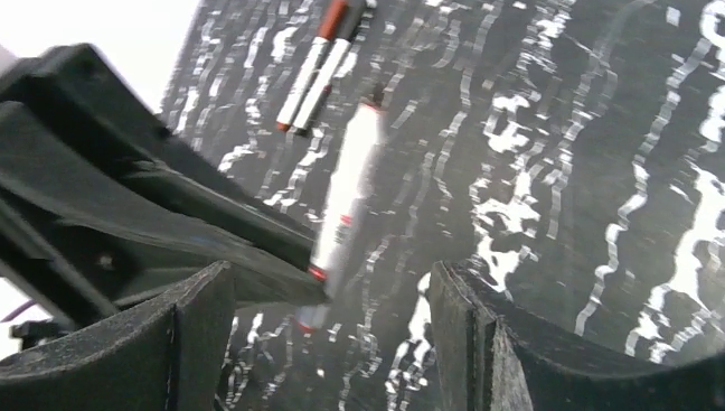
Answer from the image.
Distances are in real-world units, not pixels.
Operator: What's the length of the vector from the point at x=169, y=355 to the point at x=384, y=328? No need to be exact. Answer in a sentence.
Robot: My estimate is 0.28 m.
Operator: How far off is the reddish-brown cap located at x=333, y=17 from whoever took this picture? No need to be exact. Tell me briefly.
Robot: 0.48 m.
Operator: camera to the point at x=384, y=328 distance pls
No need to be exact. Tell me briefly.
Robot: Around 0.36 m.
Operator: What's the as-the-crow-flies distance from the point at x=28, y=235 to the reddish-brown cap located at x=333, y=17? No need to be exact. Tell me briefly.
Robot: Looks like 0.38 m.
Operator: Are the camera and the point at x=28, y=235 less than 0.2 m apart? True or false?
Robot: True
